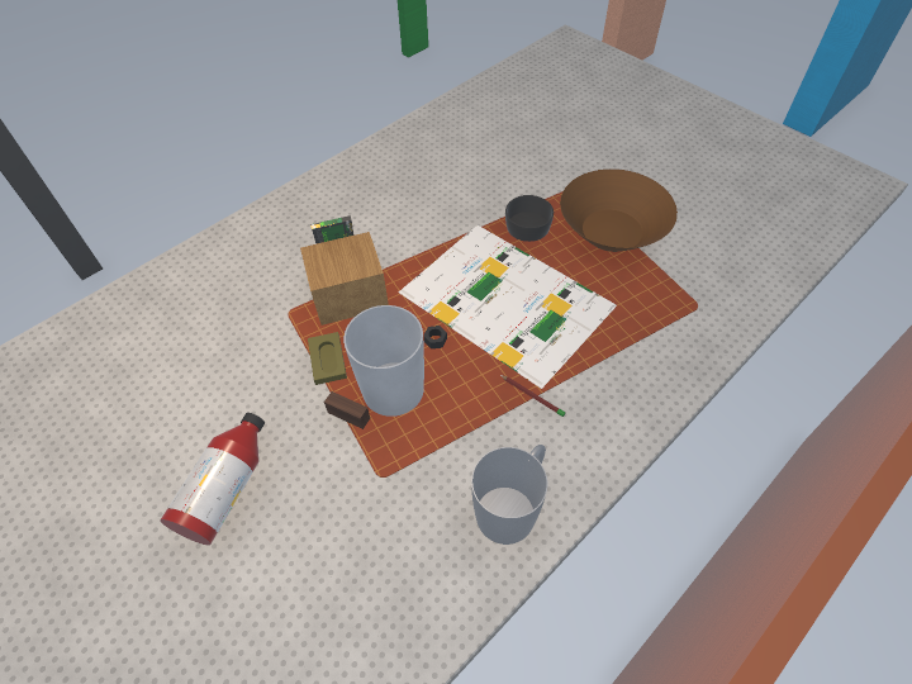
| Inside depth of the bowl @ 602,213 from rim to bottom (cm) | 5.5 |
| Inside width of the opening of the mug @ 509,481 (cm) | 8.7 |
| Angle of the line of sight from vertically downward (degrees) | 36 |
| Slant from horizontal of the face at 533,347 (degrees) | 0 |
